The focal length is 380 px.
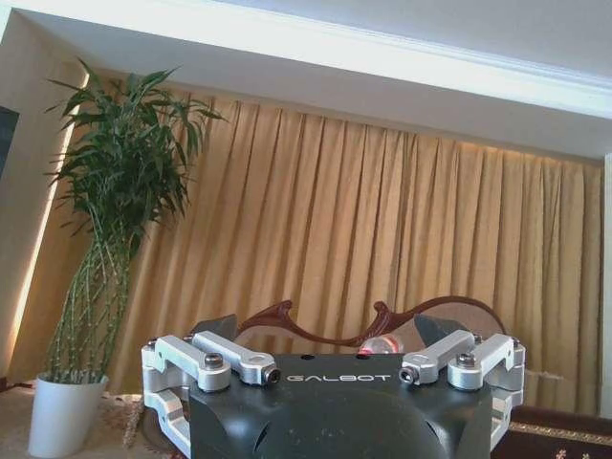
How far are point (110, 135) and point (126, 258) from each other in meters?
0.68

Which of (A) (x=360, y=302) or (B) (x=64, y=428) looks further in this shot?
(A) (x=360, y=302)

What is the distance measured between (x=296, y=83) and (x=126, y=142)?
3.664ft

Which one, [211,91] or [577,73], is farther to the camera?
[211,91]

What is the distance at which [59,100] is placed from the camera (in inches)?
100.81

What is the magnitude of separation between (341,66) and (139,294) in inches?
79.29

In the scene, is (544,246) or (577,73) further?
(544,246)

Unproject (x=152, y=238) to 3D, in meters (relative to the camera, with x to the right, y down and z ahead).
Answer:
(-1.111, 0.028, 2.699)

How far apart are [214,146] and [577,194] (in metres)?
2.93

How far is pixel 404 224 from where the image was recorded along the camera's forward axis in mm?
2906

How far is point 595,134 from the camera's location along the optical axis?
2.47 meters

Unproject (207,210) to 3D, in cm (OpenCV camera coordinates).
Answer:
(-73.6, -17.6, 279.5)

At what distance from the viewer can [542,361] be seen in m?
2.77

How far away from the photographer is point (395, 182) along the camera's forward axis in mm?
2907

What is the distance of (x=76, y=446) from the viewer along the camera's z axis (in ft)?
6.15

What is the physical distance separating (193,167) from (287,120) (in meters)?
0.81

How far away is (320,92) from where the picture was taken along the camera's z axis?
99.21 inches

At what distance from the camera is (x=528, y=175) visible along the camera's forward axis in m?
3.06

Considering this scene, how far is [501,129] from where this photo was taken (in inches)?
103.50

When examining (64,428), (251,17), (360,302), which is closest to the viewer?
(64,428)

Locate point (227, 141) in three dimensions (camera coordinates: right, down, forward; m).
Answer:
(-0.614, -0.718, 2.887)

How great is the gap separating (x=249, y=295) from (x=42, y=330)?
4.789 ft

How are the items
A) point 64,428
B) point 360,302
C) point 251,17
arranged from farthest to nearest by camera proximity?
point 360,302
point 251,17
point 64,428
